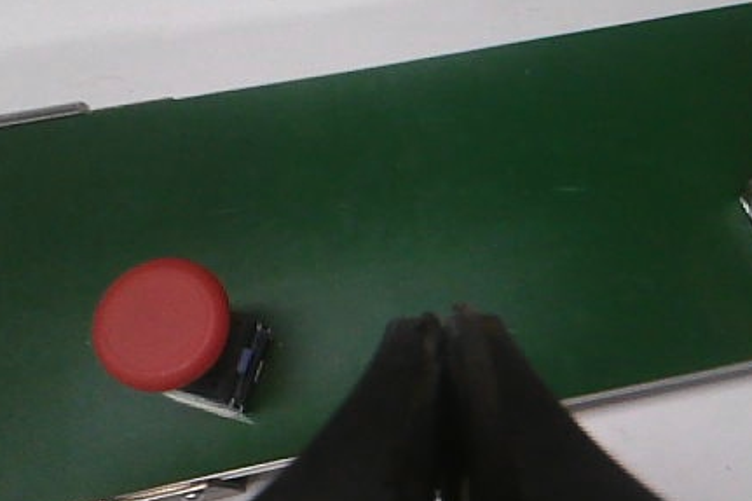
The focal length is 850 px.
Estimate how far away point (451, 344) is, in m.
0.112
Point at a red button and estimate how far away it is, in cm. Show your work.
Position in the image: (159, 322)
Endpoints: (93, 324), (229, 324)
Span in the image = 229 − 93 = 136 px
Actual span ≈ 4.1 cm
Depth = focal length × actual span / span in the image = 850 × 4.1 / 136 = 25.6 cm
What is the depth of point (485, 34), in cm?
43.5
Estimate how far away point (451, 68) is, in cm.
35.5
